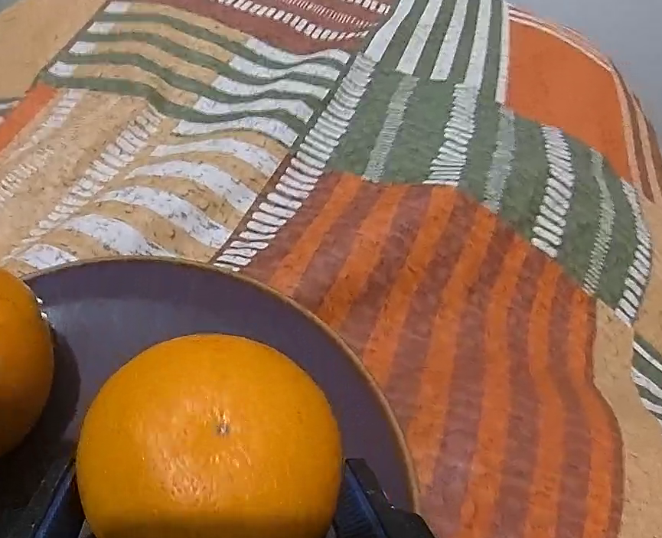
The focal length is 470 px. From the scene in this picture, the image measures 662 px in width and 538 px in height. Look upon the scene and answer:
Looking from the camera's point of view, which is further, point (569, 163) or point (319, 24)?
point (319, 24)

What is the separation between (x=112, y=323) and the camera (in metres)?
0.14

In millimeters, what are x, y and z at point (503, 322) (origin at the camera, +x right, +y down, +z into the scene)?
(81, 21, 210)

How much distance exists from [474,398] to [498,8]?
0.44 m

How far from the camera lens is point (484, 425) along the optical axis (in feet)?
0.51

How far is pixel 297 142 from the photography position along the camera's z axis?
0.25 metres

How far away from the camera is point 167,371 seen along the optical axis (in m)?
0.10

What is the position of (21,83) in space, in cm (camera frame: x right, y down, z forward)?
(-20.7, -14.5, 26.9)

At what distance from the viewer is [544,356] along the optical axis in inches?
7.95

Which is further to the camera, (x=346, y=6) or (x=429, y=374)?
(x=346, y=6)

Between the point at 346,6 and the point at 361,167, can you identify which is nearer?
the point at 361,167

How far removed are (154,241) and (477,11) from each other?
395 millimetres

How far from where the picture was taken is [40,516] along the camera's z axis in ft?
0.23

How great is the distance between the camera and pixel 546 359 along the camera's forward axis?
200 mm

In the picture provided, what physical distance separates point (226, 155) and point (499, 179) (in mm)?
140

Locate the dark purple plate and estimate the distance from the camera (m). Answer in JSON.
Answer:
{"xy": [221, 305], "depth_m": 0.151}

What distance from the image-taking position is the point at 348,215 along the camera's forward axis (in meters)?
0.21

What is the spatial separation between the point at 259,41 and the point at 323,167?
13.8cm
